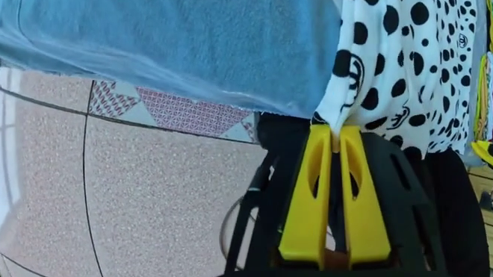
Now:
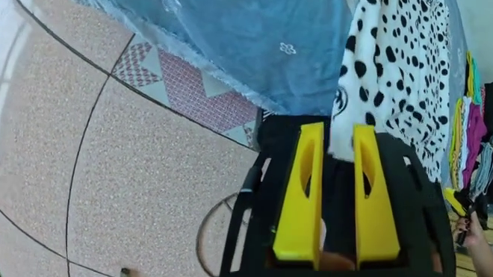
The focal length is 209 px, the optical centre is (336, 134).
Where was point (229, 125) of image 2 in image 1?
[226, 126]
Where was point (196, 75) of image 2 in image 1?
hidden
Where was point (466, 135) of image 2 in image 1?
[492, 98]
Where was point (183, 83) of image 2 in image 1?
[163, 97]
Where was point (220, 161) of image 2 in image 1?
[225, 165]
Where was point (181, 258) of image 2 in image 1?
[210, 262]
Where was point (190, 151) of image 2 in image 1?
[192, 164]
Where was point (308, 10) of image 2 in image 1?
[243, 32]
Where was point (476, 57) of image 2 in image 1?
out of view
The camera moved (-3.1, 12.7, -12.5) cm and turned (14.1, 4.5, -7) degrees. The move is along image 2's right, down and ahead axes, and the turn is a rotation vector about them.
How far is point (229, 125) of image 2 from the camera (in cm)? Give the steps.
Same point in image 1: (226, 126)
Lens distortion: too large to triangulate
Depth by eye ≈ 81.8 cm
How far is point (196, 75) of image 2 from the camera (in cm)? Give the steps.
Same point in image 1: hidden, so can't triangulate
Depth by eye ≈ 68.7 cm
